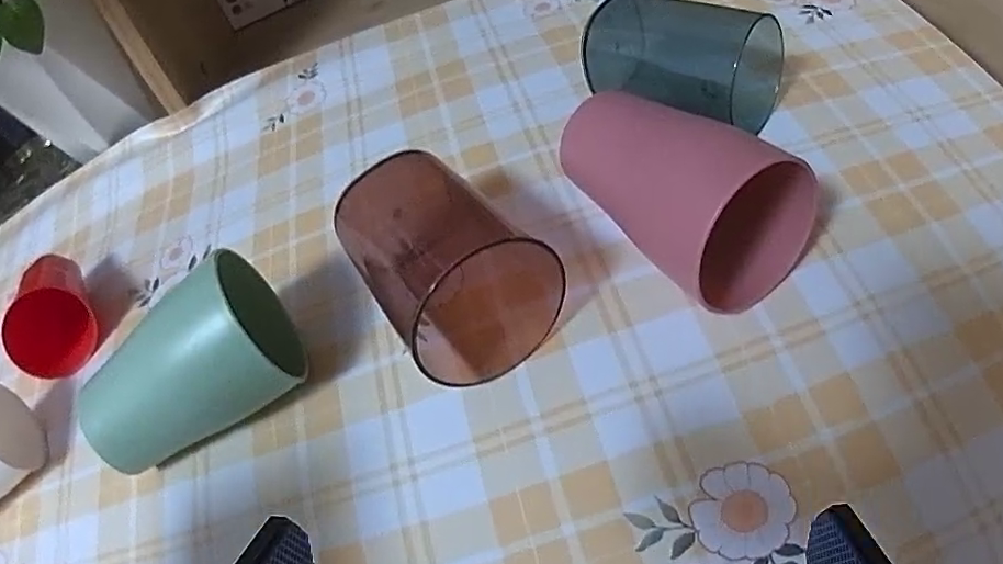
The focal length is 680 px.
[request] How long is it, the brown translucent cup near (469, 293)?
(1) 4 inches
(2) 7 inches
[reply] 1
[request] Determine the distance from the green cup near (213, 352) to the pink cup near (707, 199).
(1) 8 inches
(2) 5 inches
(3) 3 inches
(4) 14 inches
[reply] 1
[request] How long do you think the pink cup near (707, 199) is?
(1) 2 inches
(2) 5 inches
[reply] 2
